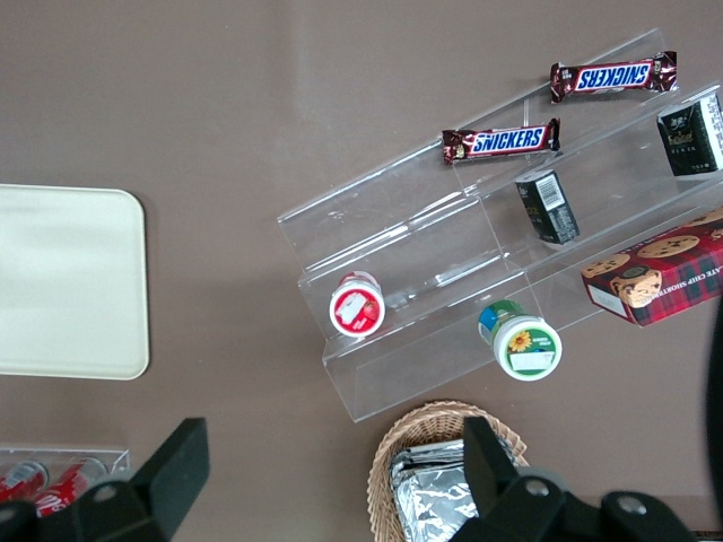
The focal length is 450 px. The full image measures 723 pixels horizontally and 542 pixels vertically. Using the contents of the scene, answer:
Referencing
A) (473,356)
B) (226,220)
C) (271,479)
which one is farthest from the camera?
(271,479)

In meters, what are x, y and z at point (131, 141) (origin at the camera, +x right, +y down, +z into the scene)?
(-0.295, -0.157, 0.562)

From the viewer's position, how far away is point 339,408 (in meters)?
0.619

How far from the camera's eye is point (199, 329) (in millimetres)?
601

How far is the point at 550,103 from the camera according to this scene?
54.2 centimetres

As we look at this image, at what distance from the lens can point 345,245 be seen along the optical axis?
0.574m

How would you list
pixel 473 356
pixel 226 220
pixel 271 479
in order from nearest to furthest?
pixel 473 356, pixel 226 220, pixel 271 479

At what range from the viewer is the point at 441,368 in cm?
52.1

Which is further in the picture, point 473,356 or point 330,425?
point 330,425

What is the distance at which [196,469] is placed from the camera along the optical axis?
0.131 metres

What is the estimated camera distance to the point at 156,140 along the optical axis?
560 millimetres

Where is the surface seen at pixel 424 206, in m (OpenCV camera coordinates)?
(0.070, -0.078, 0.565)

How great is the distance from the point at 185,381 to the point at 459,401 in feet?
1.228

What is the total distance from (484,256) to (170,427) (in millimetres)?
489

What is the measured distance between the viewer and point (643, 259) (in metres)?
0.386

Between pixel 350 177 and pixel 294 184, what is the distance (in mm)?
72

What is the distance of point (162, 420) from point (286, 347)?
0.207m

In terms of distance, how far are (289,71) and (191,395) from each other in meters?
0.445

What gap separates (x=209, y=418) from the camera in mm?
621

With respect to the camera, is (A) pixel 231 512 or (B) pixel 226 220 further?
(A) pixel 231 512

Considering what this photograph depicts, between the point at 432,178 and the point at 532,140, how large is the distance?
0.404 feet

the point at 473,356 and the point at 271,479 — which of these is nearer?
the point at 473,356

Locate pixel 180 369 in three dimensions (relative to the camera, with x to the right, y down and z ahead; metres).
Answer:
(-0.256, 0.139, 0.612)
